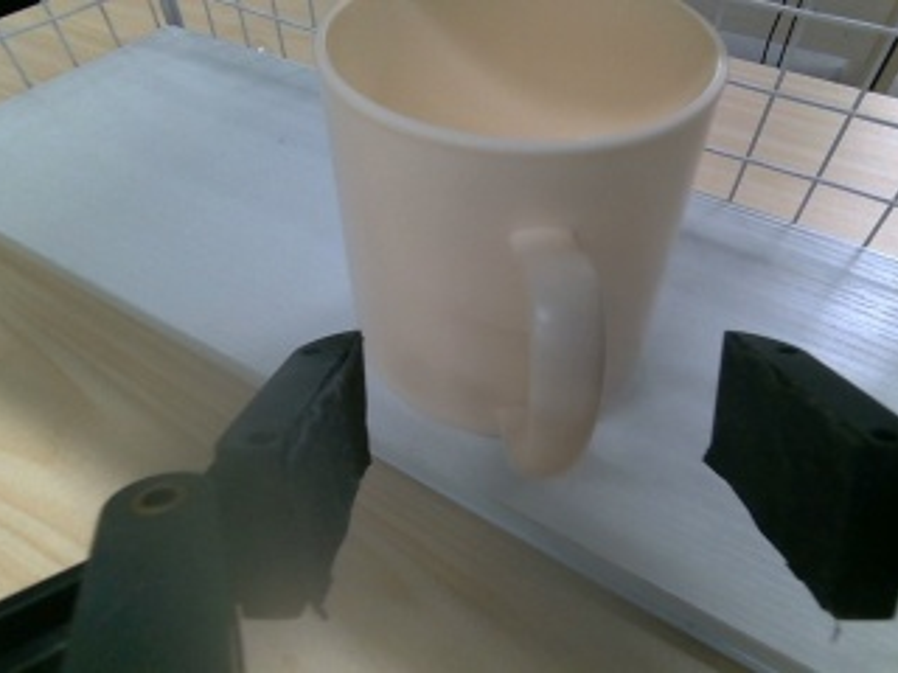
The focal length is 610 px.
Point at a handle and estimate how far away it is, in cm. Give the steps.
Location: (543, 427)
Endpoints: (547, 476), (562, 230)
Apparent span = √((562 − 547)² + (476 − 230)²) = 246 px
True span ≈ 4.7 cm
Distance = focal length × true span / apparent span = 610 × 4.7 / 246 = 11.7 cm
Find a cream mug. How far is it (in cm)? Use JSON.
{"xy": [540, 222], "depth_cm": 11.0}
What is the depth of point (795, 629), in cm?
13.6
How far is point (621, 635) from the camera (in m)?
0.15
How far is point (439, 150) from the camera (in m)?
0.10
